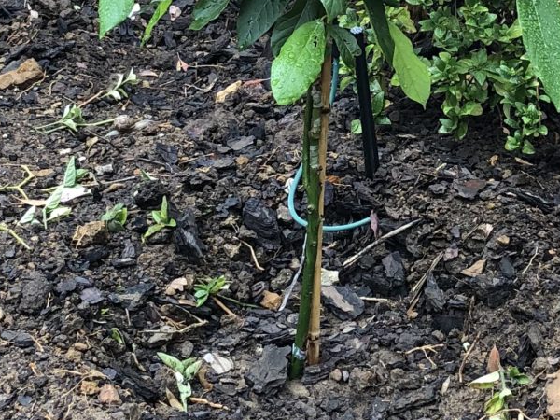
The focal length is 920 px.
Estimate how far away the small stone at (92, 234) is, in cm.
224.0
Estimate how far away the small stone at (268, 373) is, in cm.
198.6
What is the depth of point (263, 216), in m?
2.348
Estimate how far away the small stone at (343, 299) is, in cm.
221.5
